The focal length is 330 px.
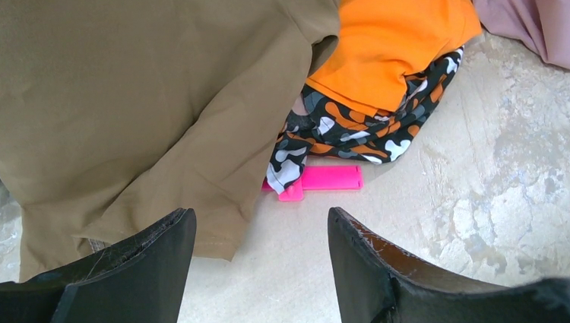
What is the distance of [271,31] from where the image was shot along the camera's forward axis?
27.5cm

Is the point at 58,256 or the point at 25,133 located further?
the point at 58,256

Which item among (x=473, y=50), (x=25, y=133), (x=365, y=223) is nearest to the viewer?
(x=25, y=133)

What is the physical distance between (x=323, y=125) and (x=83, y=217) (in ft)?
0.803

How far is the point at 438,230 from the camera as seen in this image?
0.347 metres

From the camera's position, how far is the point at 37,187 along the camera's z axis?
239mm

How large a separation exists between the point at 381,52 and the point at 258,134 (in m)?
0.162

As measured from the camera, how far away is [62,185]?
24.8cm

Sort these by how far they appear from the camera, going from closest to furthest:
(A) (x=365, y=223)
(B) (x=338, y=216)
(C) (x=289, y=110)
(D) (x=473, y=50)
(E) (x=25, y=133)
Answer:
(B) (x=338, y=216) → (E) (x=25, y=133) → (C) (x=289, y=110) → (A) (x=365, y=223) → (D) (x=473, y=50)

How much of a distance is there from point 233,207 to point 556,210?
1.182 ft

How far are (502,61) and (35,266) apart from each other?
1.893ft

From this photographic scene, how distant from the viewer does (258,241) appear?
0.321 meters

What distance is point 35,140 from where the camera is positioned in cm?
18.5

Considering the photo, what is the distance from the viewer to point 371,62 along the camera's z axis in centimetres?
34.4

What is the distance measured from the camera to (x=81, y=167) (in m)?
0.236

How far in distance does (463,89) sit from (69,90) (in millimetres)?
422

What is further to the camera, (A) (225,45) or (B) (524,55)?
(B) (524,55)

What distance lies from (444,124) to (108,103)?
1.170 feet

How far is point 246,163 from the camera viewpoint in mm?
295

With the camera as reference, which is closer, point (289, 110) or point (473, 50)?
point (289, 110)

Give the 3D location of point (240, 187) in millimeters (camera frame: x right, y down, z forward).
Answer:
(-41, 23, 297)

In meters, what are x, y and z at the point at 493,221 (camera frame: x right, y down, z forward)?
(0.226, 0.065, 0.357)

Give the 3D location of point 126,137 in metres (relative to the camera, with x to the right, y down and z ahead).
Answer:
(-0.115, -0.017, 0.234)
